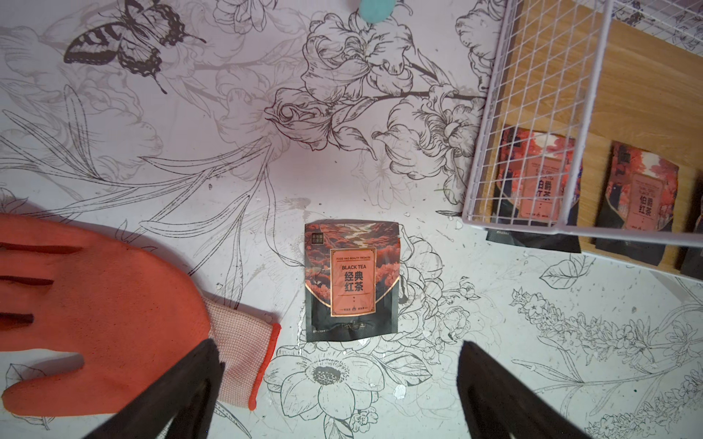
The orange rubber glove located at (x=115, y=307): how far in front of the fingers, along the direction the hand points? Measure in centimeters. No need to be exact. 6 centimeters
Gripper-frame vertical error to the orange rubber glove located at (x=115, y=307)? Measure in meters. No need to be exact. 0.04 meters down
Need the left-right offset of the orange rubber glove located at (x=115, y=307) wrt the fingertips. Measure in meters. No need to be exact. 0.15 meters to the left
